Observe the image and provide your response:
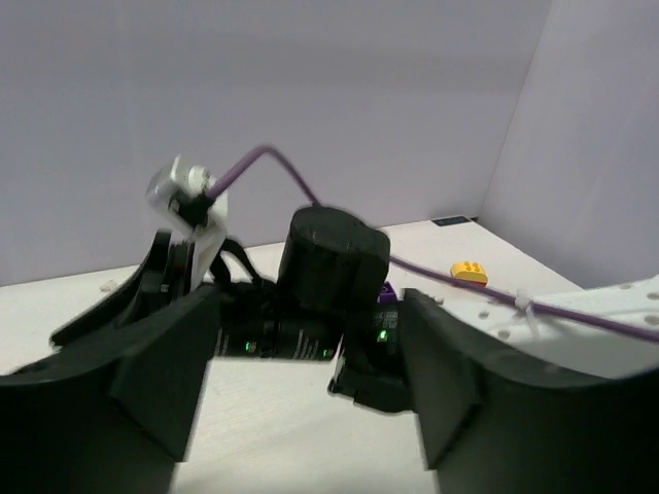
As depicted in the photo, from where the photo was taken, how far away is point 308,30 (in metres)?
0.639

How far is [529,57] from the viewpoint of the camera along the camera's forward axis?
87.5 centimetres

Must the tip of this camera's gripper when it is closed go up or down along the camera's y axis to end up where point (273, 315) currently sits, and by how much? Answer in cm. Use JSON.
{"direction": "down", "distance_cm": 2.8}

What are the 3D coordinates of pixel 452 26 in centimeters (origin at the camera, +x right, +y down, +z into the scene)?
(24.6, -42.2, 75.2)

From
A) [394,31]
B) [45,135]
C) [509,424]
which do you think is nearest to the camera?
[509,424]

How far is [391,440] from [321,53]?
591 mm

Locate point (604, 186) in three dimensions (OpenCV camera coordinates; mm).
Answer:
(561, -127, 792)

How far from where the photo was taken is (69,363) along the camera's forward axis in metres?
0.078

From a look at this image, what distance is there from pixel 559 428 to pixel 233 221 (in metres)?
0.735

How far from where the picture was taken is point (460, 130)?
0.895 metres

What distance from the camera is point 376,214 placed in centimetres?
91.0

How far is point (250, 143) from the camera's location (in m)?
0.692

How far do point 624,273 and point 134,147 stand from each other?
0.917 metres

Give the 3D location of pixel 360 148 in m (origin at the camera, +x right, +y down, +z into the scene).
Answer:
(0.078, -0.202, 0.800)

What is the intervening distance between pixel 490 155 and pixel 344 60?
0.484 meters

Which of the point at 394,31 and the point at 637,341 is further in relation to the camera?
the point at 394,31

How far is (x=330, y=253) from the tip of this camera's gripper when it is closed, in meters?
0.094

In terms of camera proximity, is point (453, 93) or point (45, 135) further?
point (453, 93)

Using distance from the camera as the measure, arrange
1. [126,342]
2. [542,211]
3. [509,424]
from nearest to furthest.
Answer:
[509,424] < [126,342] < [542,211]

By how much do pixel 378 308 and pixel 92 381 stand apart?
248 mm

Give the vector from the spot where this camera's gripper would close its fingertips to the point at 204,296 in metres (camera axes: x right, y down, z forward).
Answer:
(-0.034, -0.001, -0.013)

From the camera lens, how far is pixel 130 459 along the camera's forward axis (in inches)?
3.35

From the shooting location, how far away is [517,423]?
61mm

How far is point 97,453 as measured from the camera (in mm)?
73

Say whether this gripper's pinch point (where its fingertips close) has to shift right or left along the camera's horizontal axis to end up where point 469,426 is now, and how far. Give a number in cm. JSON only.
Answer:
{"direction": "right", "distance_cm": 3.5}

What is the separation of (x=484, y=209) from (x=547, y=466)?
1.084m
